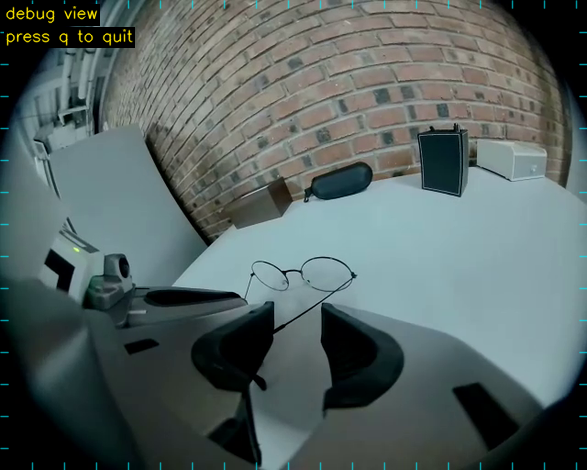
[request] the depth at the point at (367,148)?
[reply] 33.3cm.
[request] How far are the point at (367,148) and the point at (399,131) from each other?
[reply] About 10.6cm, straight-line.
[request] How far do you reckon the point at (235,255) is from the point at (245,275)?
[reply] 10.2cm or so.
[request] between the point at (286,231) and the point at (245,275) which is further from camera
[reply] the point at (286,231)
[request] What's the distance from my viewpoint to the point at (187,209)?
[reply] Maybe 70.1cm.
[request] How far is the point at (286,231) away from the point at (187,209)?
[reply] roughly 75.2cm
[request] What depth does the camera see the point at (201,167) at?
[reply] Roughly 50.7cm.
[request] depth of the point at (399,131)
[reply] About 27.6cm.
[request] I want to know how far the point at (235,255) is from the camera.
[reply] The camera is 32.9cm from the point at (235,255).
